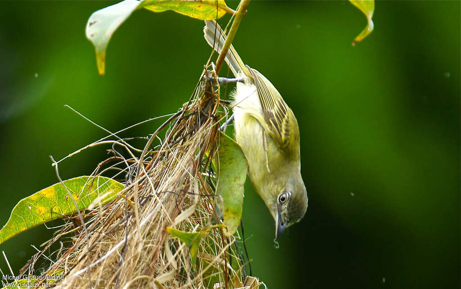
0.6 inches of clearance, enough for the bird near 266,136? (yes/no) no
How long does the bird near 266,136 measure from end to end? 4.5 inches
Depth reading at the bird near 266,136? 14.6 inches
